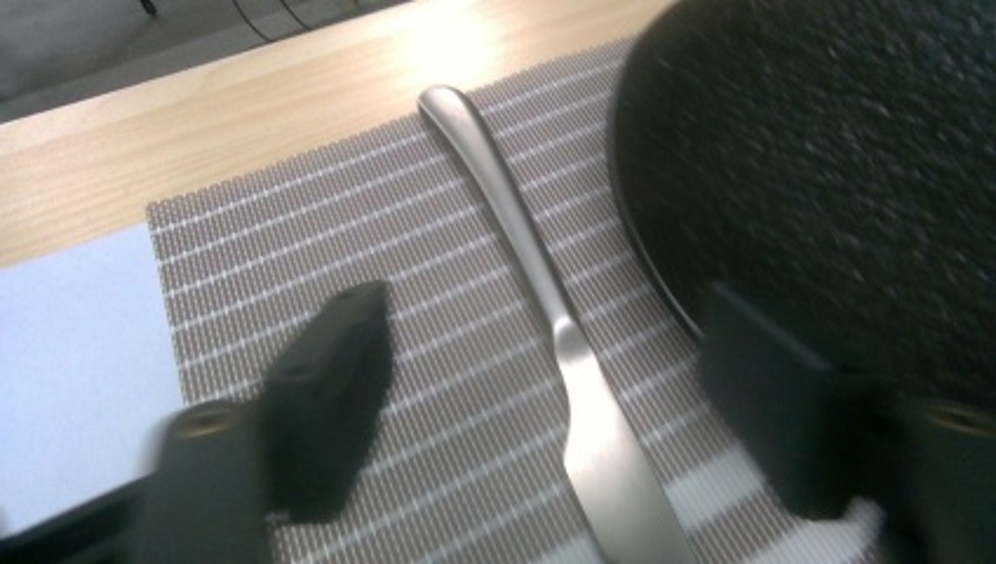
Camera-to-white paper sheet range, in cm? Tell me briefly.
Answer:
Around 14.5 cm.
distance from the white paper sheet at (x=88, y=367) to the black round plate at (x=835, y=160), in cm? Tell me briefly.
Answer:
They're about 23.9 cm apart.
